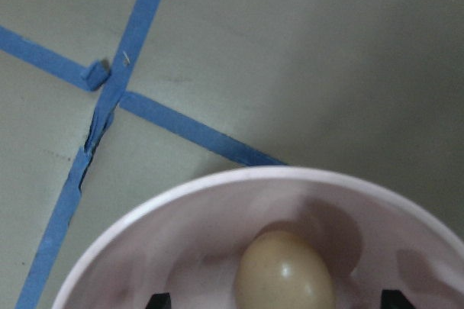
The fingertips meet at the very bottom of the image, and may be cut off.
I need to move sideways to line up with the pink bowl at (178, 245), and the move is 4 centimeters left.
